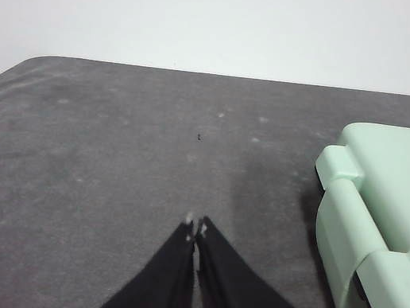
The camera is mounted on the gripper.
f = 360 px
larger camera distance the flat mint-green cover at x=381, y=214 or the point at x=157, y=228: point at x=157, y=228
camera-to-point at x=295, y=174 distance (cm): 42.1
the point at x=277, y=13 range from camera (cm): 64.7
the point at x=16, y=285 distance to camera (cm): 25.7
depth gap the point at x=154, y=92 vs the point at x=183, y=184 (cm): 21.7
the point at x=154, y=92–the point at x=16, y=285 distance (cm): 39.5
